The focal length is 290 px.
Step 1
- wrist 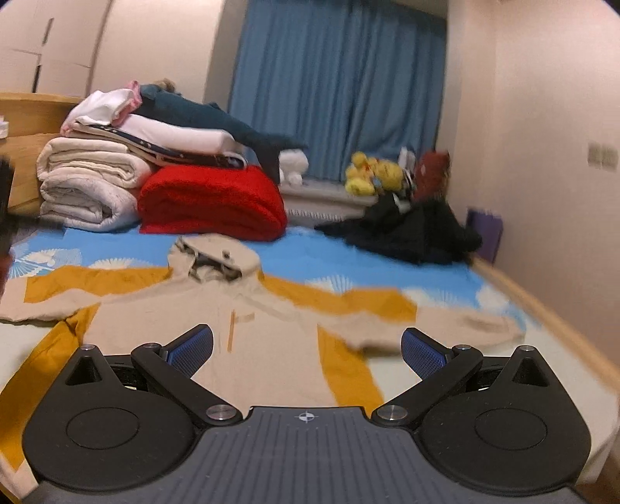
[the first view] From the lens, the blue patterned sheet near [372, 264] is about 105.1 cm away.
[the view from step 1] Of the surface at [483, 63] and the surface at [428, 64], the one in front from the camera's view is the surface at [483, 63].
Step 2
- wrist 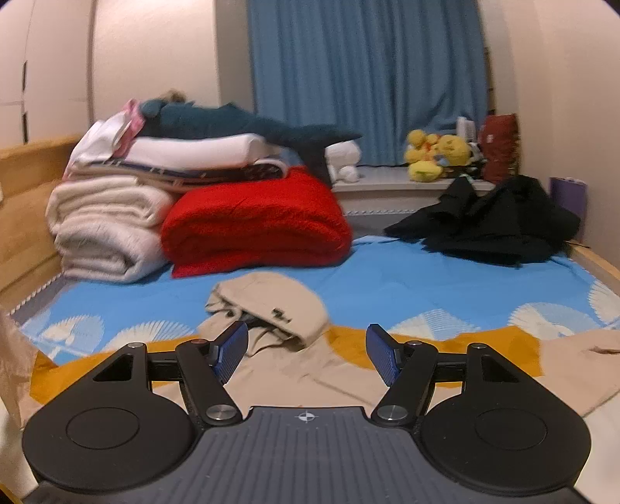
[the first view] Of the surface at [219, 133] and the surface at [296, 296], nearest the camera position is the surface at [296, 296].
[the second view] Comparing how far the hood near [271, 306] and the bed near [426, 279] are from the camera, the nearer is the hood.
